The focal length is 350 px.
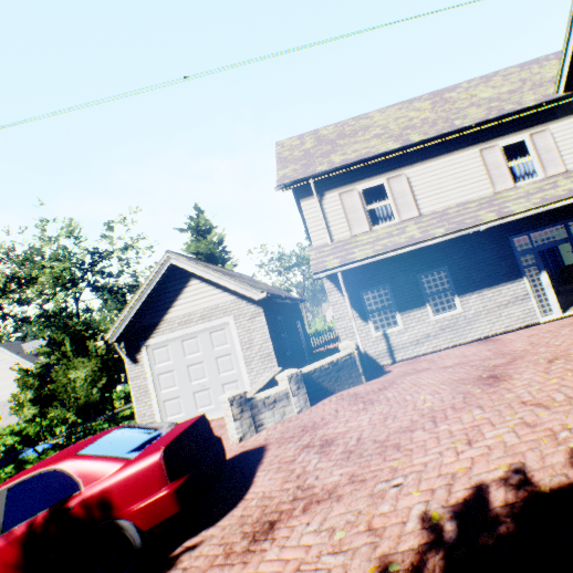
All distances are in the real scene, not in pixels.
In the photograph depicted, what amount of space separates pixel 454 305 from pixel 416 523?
32.5 feet

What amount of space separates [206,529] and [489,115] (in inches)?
546

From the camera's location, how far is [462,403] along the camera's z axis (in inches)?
215

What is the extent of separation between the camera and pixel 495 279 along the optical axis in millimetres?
11251

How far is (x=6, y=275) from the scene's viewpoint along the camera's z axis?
27.5 m

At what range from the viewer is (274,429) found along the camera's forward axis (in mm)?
7349

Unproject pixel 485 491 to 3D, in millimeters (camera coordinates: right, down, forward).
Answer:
(1812, 1855, 3213)

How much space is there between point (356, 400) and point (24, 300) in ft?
102

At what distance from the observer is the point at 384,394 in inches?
286

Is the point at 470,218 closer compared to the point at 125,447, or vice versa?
the point at 125,447

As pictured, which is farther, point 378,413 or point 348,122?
point 348,122

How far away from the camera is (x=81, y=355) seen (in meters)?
19.8

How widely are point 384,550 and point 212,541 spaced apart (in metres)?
2.19

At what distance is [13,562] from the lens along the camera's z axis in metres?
4.46

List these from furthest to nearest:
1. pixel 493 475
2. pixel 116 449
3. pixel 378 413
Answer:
pixel 378 413 → pixel 116 449 → pixel 493 475

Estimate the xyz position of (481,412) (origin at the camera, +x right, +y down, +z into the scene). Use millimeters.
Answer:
(2756, 1754, 4909)

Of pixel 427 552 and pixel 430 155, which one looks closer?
pixel 427 552

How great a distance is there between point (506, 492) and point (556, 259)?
2200 cm

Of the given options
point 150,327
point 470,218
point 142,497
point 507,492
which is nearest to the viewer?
point 507,492

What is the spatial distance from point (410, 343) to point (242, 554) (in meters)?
9.15

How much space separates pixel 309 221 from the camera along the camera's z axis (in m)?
12.4

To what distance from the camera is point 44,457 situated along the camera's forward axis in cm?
1277

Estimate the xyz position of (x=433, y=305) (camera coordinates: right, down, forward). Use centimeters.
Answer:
(504, 64, 1185)
